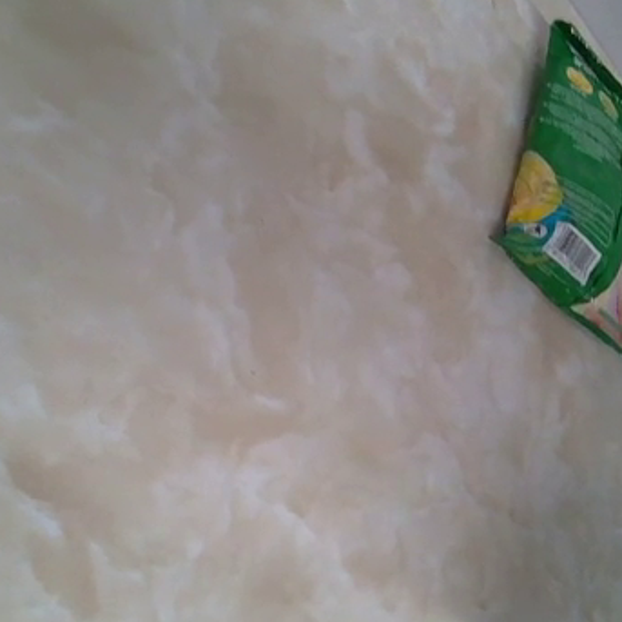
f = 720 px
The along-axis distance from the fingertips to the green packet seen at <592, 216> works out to 0.280m.
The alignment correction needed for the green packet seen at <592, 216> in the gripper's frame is 0.145m to the right and 0.034m down.
